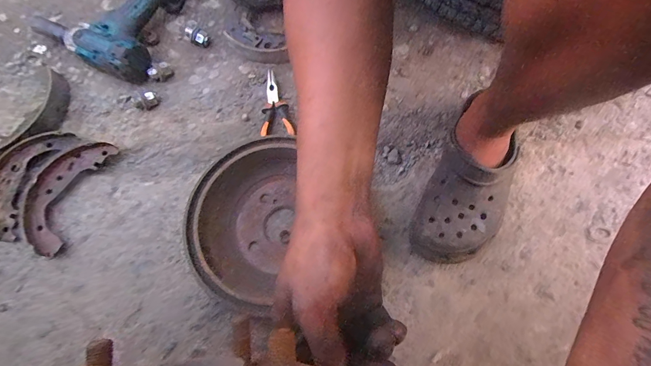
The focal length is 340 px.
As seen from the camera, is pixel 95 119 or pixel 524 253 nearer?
pixel 524 253

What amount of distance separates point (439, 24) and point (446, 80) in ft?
0.338

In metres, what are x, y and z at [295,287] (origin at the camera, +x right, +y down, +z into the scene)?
(-0.018, 0.066, 0.215)

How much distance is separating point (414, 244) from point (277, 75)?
35.0 centimetres

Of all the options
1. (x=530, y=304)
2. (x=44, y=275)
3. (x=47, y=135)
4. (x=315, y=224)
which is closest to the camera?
(x=315, y=224)

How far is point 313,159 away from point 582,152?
472mm

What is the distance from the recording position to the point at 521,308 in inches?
17.36

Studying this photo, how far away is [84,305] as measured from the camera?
19.31 inches

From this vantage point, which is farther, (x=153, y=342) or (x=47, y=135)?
(x=47, y=135)

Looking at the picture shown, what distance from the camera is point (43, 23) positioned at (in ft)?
2.026

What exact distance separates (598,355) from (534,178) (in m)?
0.366

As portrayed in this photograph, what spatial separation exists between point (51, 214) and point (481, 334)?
62.2cm

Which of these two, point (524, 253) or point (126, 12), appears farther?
point (126, 12)

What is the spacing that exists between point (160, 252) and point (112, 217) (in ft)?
0.312

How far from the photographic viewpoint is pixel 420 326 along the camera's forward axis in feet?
1.452

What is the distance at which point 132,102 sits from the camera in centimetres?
58.2

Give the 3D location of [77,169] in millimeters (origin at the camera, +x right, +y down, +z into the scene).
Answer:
(-361, -18, 532)

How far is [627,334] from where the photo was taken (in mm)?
167

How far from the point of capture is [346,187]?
0.245 m

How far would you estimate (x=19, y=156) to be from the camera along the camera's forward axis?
20.96 inches

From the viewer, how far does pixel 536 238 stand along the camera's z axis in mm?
463

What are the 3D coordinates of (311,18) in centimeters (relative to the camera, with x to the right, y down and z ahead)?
(-0.9, -12.5, 26.7)

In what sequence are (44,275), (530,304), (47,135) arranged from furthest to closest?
(47,135) > (44,275) > (530,304)
